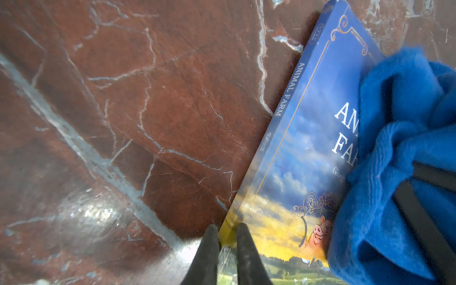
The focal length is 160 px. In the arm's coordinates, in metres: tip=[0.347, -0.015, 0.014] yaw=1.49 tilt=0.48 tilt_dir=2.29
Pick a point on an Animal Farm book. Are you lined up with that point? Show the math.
Animal Farm book: at (295, 159)
Spot straight below the gripper: (227, 231)
Error right in the image ≈ 0.047 m
Error up in the image ≈ 0.037 m
Image right, in the arm's axes = (cos(yaw), sin(yaw)) = (cos(1.49), sin(1.49)) = (0.081, 0.997)
Image up, in the arm's axes = (-sin(yaw), cos(yaw)) = (-0.997, 0.081)
Move = error right · image right + error up · image up = 0.047 · (0.081, 0.997) + 0.037 · (-0.997, 0.081) = (-0.033, 0.050) m
Goal = tip + move = (0.347, -0.015) + (-0.033, 0.050) = (0.314, 0.035) m
Length of the move = √((-0.033)² + 0.050²) = 0.060 m
Lined up (within 0.02 m)? 0.060 ≥ 0.02, so no
